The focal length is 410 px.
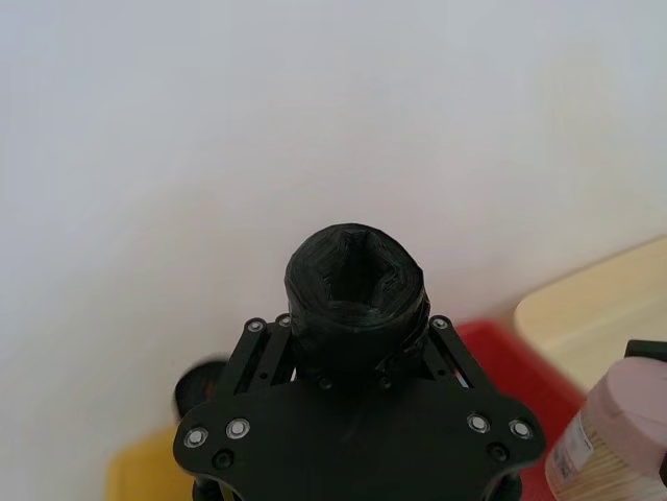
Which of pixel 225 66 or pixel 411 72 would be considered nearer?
pixel 225 66

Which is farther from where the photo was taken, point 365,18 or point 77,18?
point 365,18

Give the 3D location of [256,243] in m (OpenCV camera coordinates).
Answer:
(-0.053, -0.006, 0.286)

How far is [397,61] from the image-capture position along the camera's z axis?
0.919ft

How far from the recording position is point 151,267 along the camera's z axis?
0.861 ft

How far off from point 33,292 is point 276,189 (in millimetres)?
159

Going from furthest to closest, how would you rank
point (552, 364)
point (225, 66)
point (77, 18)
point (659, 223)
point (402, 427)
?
point (659, 223) > point (552, 364) > point (225, 66) > point (77, 18) > point (402, 427)

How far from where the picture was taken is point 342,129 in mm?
280

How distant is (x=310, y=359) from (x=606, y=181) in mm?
430

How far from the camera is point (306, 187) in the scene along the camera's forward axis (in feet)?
0.934

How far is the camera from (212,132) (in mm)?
246

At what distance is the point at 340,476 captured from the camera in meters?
0.092

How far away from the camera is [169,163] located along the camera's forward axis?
0.242 meters

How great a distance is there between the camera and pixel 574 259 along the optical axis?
1.487 ft

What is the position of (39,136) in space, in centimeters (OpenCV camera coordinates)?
(-15.2, -6.0, 21.0)

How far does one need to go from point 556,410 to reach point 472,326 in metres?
0.103

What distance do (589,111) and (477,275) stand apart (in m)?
0.182

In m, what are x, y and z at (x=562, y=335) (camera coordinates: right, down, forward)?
(0.255, 0.092, 0.452)

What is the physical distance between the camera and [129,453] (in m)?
0.322

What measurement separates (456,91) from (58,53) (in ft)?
0.833

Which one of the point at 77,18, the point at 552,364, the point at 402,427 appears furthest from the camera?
the point at 552,364

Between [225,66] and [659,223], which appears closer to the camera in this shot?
[225,66]

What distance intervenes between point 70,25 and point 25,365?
20.6 cm
